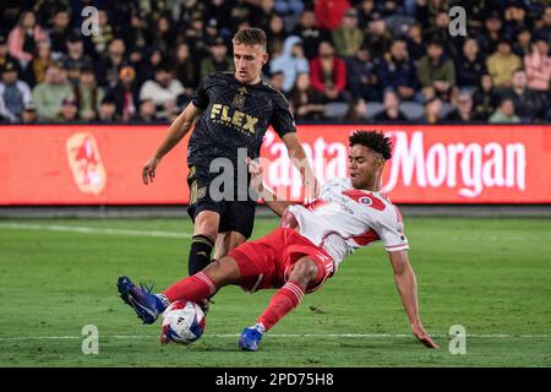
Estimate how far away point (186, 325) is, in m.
9.648
